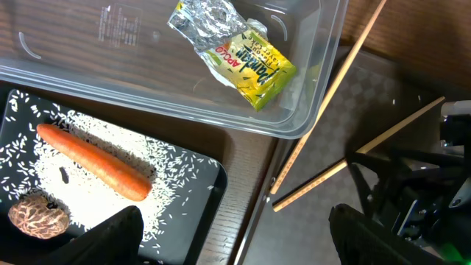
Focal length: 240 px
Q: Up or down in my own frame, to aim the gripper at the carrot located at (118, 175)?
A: Down.
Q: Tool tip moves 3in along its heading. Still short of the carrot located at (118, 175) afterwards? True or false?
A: True.
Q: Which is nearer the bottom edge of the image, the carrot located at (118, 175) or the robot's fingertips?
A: The robot's fingertips.
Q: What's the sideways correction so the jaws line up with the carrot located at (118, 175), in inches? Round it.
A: 5in left.
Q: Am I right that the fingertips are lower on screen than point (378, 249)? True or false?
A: False.
